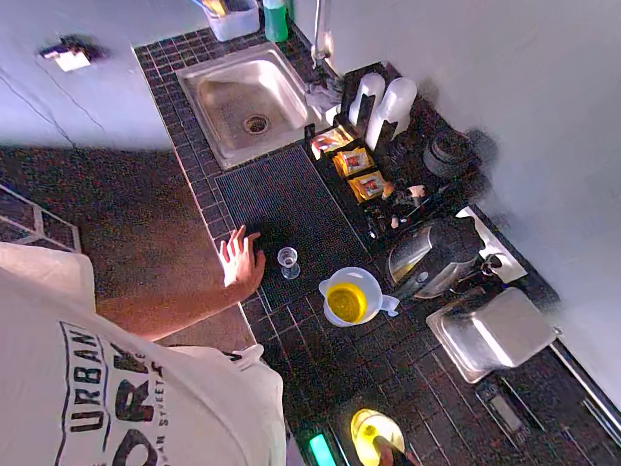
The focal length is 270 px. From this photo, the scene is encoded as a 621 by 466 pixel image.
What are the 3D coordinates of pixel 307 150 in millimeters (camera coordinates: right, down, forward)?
(-10, -242, 811)

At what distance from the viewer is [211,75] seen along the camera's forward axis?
1.066 metres

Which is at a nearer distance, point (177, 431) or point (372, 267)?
point (177, 431)

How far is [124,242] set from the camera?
715 mm

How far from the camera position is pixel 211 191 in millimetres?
798

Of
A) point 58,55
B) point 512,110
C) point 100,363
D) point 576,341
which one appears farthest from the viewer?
point 58,55

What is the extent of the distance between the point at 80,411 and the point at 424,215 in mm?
636

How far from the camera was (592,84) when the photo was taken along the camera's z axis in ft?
1.626

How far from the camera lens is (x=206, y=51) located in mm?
1034

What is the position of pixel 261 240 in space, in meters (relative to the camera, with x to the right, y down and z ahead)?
(-0.128, 0.021, 0.715)

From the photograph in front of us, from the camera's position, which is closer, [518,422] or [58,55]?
[518,422]

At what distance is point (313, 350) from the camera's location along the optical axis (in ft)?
2.102

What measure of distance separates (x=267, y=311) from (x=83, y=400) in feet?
1.545

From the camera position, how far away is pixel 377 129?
70.5 cm

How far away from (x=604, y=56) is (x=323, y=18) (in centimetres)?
88.5

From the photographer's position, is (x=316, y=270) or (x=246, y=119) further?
(x=246, y=119)

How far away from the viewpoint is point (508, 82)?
0.539 meters

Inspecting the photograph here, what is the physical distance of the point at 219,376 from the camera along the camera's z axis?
1.259 feet

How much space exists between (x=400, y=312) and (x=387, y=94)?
1.685 feet

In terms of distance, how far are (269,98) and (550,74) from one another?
870 mm

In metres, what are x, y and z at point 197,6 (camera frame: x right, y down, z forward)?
(-0.419, -0.841, 1.020)

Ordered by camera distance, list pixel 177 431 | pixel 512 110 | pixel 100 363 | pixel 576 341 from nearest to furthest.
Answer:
pixel 100 363 → pixel 177 431 → pixel 512 110 → pixel 576 341

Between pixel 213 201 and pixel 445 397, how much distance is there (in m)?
0.763
